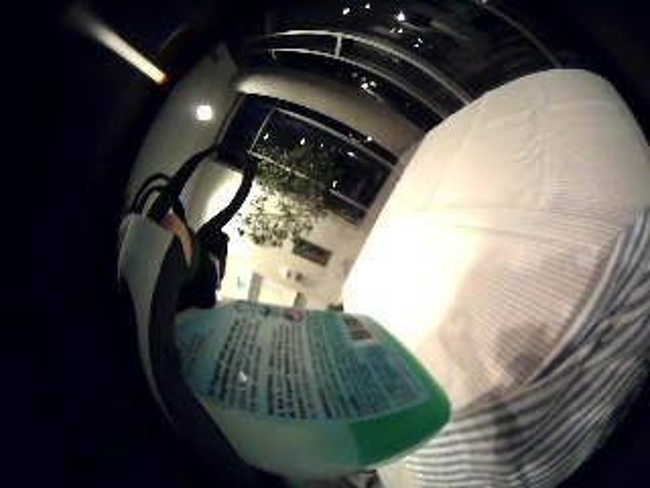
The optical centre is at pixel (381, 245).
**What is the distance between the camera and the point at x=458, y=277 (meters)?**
It's roughly 0.192 metres from the lens.

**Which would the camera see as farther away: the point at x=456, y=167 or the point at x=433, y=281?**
The point at x=456, y=167 is the more distant one.

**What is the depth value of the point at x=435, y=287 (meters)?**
The camera is 0.220 metres from the point at x=435, y=287.

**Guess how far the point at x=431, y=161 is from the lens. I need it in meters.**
Close to 0.450 metres.

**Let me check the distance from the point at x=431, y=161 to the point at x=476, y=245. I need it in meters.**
It's about 0.367 metres.

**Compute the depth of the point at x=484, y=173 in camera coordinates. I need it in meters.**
Its depth is about 0.222 metres.

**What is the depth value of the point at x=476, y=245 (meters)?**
Somewhere near 0.189 metres.

